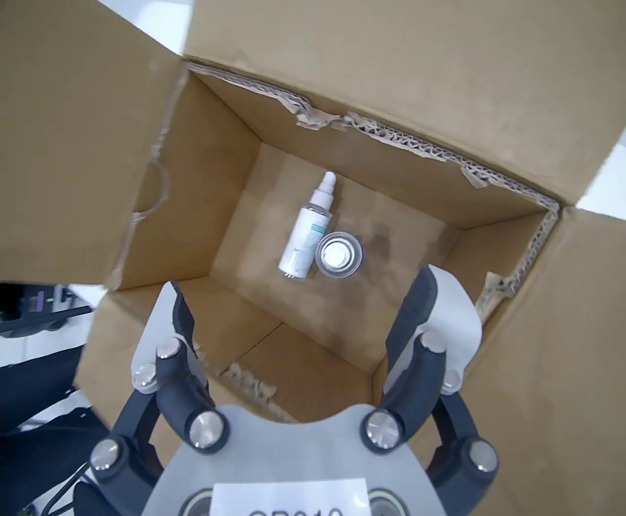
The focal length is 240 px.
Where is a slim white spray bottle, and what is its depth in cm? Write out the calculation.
Position in the image: (308, 229)
Edges: (290, 277), (332, 172)
Apparent size = √((332 - 290)² + (277 - 172)²) = 113 px
True size ≈ 14.5 cm
Distance from the camera = focal length × true size / apparent size = 240 × 14.5 / 113 = 30.8 cm
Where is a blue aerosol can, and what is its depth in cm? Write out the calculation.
Position in the image: (339, 253)
Edges: (315, 255), (362, 255)
Apparent size = 362 - 315 = 47 px
True size ≈ 5.6 cm
Distance from the camera = focal length × true size / apparent size = 240 × 5.6 / 47 = 28.6 cm
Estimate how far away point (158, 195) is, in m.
0.232
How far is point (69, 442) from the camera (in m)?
0.546
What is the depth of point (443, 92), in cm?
13.5
